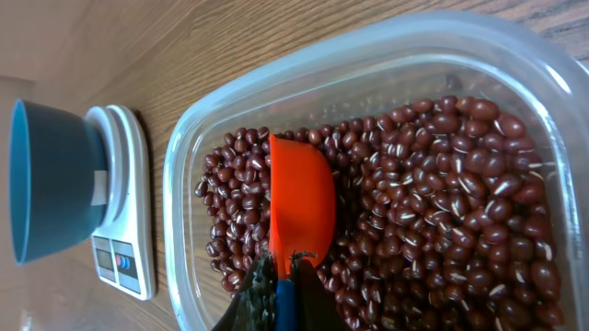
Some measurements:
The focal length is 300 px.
Would moving the gripper 1 centimetre in its pointing direction leave it still before the orange scoop?
Options: Yes | No
Yes
Which way, and how far, should the hand shift sideways to be centered on the orange scoop? Answer in cm.
0.4 centimetres to the right
How far vertically does the orange scoop sit from the gripper's forward line, in the gripper's own frame? Answer in cm.
1.4 centimetres up
